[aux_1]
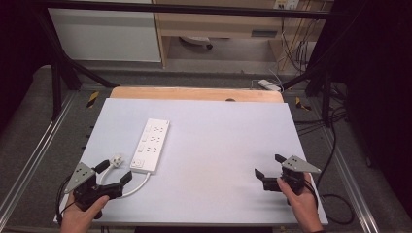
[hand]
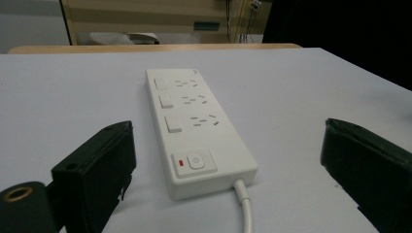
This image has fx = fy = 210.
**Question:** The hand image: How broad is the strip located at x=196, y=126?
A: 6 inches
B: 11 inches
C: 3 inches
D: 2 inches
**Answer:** C

